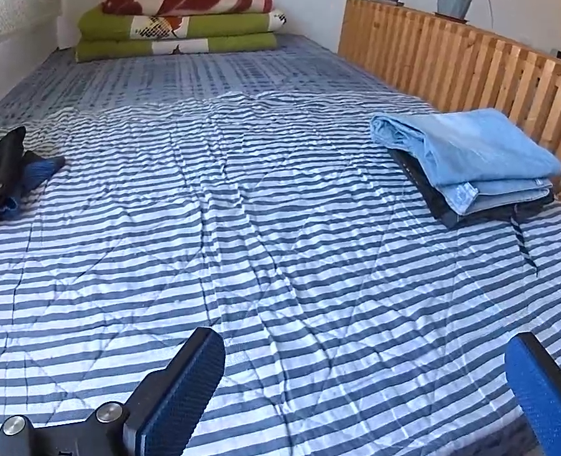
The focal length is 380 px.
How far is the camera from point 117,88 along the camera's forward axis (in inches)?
39.44

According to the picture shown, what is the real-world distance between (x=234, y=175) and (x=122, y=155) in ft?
0.751

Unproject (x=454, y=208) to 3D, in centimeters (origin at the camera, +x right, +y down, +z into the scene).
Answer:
(23.6, -2.7, 49.2)

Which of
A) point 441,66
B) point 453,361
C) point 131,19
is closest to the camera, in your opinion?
point 453,361

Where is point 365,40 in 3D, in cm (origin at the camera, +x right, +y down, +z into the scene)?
(31.2, -75.2, 140.5)

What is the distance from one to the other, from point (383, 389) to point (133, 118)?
0.747m

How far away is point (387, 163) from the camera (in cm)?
67.4

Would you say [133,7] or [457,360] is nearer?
[457,360]

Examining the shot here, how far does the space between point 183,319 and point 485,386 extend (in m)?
0.296

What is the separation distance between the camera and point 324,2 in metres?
1.827

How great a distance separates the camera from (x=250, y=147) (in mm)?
698

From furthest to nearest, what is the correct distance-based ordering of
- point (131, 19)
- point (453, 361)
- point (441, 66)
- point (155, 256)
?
point (131, 19) → point (441, 66) → point (155, 256) → point (453, 361)

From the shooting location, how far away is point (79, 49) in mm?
1318

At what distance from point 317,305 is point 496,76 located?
775 millimetres

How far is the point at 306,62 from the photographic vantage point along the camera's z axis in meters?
1.383

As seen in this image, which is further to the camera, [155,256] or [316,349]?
[155,256]

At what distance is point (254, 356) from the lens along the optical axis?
1.106ft

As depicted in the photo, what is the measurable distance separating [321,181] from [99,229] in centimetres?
34.0

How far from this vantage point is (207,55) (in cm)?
137.3

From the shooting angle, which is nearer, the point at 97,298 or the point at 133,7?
the point at 97,298

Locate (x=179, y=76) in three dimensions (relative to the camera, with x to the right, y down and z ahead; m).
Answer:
(-0.329, -0.458, 1.117)

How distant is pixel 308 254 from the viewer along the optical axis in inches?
18.00

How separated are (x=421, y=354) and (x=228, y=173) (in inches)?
15.94
